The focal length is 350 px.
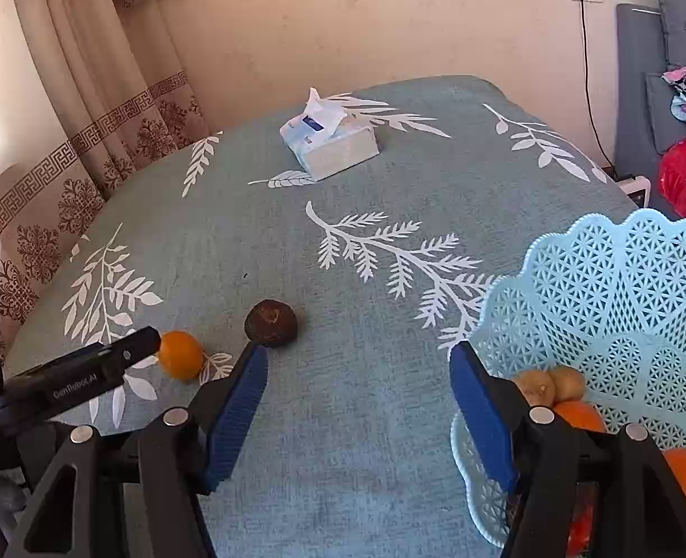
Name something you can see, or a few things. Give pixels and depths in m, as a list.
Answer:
- brown fruit (270,323): 0.252 m
- orange fruit (181,355): 0.244 m

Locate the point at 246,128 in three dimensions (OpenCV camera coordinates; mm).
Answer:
(-177, -268, 564)

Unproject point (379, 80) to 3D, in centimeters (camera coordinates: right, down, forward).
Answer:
(12.2, -68.7, 105.9)

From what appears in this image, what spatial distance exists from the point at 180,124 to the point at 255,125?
2.241ft

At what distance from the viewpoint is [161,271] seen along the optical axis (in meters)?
0.374

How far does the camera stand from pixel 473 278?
0.251m

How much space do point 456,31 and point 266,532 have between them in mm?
1328

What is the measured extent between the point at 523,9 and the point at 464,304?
1267mm

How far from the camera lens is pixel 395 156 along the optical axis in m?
0.396

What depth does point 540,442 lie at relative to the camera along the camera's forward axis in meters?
0.065

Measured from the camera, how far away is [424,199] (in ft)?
1.086

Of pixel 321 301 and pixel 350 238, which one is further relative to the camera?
pixel 350 238

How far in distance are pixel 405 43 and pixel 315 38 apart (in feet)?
1.007

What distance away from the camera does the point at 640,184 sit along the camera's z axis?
91.6 centimetres

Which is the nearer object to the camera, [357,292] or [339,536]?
[339,536]

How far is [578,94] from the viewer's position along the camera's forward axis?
1.028 m

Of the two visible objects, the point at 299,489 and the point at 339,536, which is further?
the point at 299,489

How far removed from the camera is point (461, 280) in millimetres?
253
